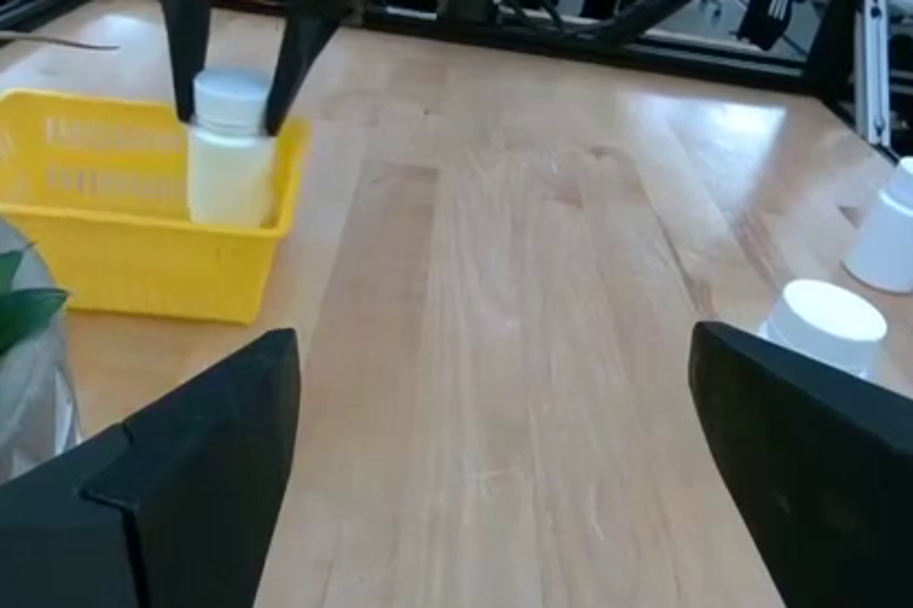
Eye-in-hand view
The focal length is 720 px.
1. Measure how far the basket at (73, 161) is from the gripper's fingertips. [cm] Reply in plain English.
It's 31.9 cm.
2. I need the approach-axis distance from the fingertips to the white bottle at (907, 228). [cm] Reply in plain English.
Approximately 27.0 cm.
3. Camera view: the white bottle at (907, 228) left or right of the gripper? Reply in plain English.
The white bottle at (907, 228)? right.
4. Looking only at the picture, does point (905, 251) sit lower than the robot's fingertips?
No.
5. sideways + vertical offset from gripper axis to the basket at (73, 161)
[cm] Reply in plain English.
The in-plane displacement from the gripper axis to the basket at (73, 161) amounts to 19.0 cm to the left and 3.9 cm down.
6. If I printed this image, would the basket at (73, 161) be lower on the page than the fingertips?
No.
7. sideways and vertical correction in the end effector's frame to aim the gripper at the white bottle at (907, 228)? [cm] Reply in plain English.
Shift 25.5 cm to the right and 8.0 cm down.
